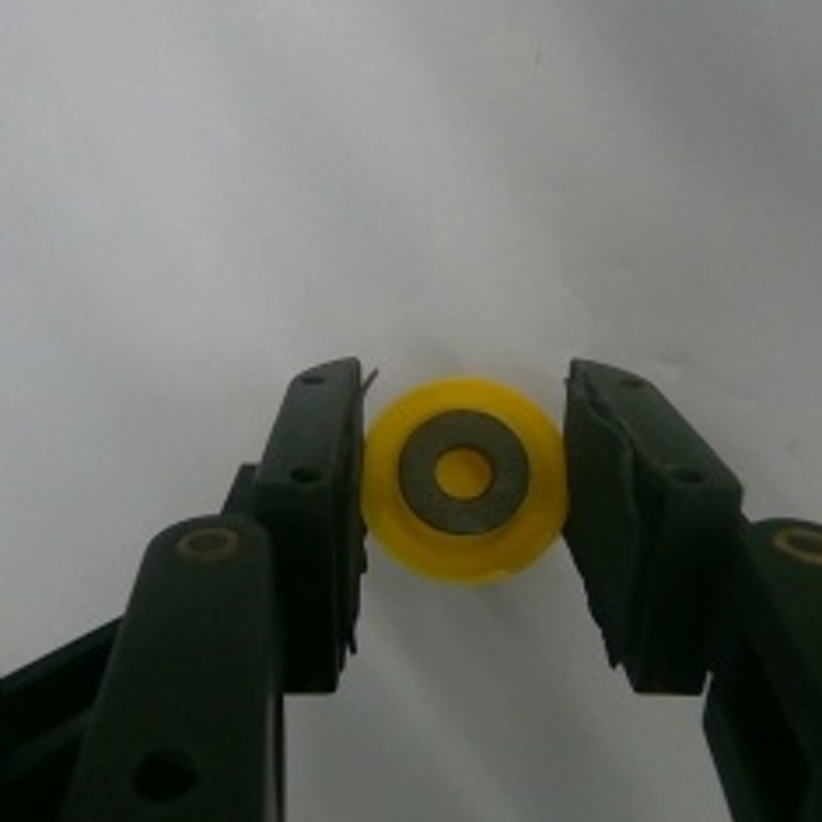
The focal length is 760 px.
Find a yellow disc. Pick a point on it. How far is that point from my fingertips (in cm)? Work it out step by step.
Where the fingertips would meet: pixel (464, 449), depth ≈ 11.2 cm
Yellow disc: pixel (463, 557), depth ≈ 8.8 cm
Ahead = object depth − fingertip depth = 8.8 − 11.2 = -2.4 cm
Right of the fingertips ≈ -0.2 cm
Down from the fingertips ≈ 1.1 cm
Straight-line distance = √(ahead² + right² + down²) = √((-2.4)² + (-0.2)² + 1.1²) = 2.6 cm
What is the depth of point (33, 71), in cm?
14.1
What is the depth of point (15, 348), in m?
0.14
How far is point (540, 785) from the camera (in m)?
0.13
